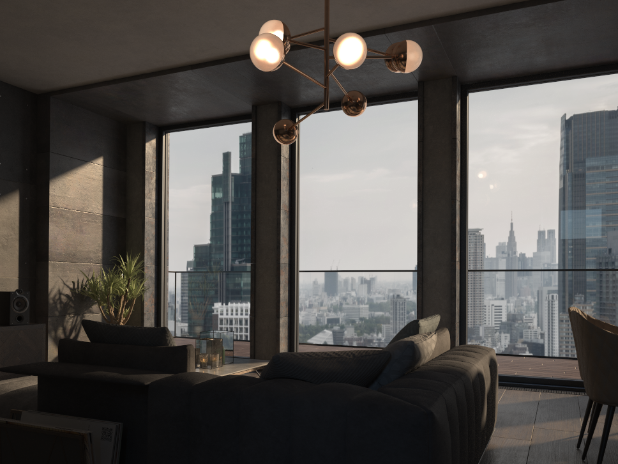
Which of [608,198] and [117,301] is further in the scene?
[117,301]

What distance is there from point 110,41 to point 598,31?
4053 millimetres

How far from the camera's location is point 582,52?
512 cm

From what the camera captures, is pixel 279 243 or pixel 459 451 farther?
pixel 279 243

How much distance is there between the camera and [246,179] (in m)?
6.88

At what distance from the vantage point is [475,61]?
5.32 metres

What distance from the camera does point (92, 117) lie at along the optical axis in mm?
6834

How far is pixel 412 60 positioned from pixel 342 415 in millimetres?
2433

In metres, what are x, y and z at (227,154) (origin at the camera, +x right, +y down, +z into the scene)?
(-1.00, -0.94, 7.02)

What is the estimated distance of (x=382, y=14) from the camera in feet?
14.9

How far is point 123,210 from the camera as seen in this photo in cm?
723

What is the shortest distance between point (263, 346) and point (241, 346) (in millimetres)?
519

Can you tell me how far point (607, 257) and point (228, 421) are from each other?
4468 mm

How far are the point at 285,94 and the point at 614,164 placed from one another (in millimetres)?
3315

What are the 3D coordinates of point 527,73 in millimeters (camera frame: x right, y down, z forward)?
(2096, -1512, 5592)

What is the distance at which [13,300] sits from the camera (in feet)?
17.7

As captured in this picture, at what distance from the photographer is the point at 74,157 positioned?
6.54m

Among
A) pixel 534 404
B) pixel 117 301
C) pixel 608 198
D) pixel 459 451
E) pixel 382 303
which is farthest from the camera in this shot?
pixel 117 301

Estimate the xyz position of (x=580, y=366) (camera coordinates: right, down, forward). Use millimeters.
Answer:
(1637, 811, 3366)

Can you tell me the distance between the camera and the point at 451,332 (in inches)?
214

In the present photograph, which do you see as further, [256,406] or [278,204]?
[278,204]

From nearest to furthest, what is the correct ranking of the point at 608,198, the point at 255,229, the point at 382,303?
the point at 608,198, the point at 382,303, the point at 255,229

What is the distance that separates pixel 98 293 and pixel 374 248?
3195 mm
